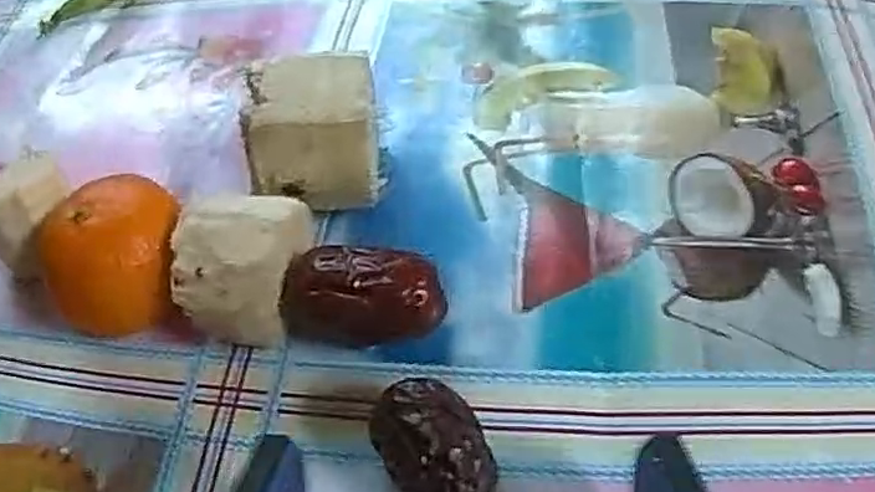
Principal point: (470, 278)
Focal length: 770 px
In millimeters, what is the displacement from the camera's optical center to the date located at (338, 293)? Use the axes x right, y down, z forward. [-23, 5, 139]
